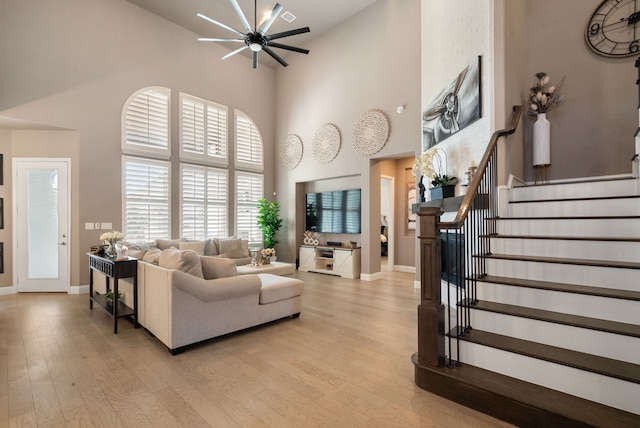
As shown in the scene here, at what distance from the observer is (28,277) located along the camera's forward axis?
5387 mm

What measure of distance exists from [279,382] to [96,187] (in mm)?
5517

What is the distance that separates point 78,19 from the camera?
5.50 metres

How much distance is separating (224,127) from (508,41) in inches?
250

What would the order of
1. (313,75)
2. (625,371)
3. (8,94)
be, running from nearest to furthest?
1. (625,371)
2. (8,94)
3. (313,75)

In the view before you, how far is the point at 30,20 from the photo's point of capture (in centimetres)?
504

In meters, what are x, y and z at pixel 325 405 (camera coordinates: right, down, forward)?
(0.04, 1.38, 2.11)

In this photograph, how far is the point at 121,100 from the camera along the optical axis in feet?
19.7

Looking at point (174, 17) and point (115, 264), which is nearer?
point (115, 264)

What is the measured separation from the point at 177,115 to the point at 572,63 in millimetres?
7389

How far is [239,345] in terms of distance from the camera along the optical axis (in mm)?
3139

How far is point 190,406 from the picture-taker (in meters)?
2.10

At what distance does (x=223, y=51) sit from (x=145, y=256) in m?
6.19

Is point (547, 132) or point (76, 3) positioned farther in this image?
point (76, 3)

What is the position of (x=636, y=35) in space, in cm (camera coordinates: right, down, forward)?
(408, -230, 378)

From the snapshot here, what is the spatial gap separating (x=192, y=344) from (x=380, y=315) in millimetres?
2415

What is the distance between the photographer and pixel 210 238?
24.1ft

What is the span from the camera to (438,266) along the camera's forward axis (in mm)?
2301

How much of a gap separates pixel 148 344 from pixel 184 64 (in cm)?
637

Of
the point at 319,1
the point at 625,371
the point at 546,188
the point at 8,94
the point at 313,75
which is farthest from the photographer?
the point at 313,75

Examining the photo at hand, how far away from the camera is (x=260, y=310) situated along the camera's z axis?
3574 millimetres

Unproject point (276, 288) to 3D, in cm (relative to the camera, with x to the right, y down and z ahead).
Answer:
(-55, 95, 373)

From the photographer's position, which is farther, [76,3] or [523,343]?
[76,3]
